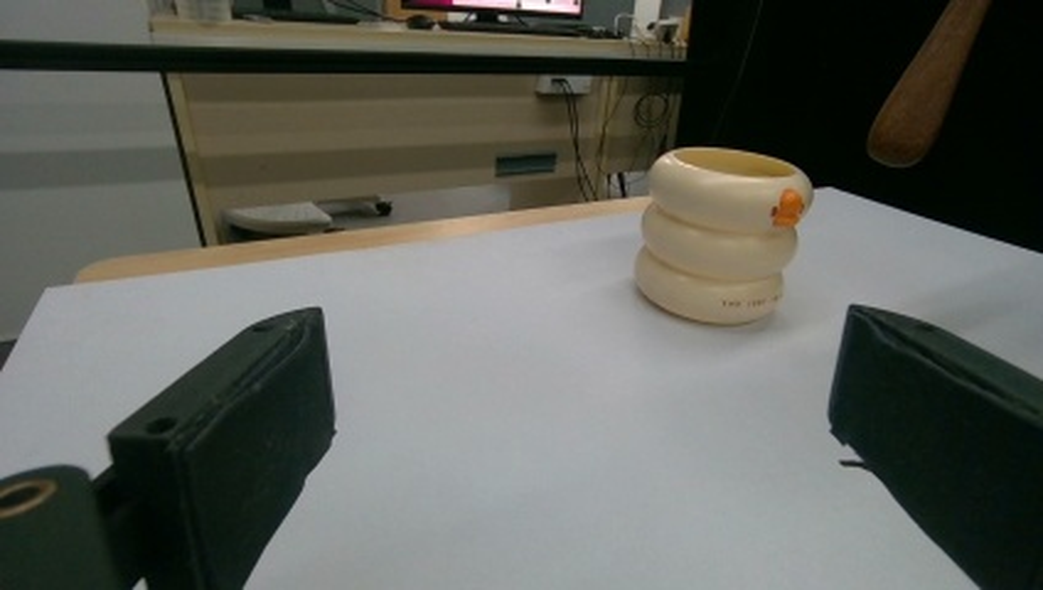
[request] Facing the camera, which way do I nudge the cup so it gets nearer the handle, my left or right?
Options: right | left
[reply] left
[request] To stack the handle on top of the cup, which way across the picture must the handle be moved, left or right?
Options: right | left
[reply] left
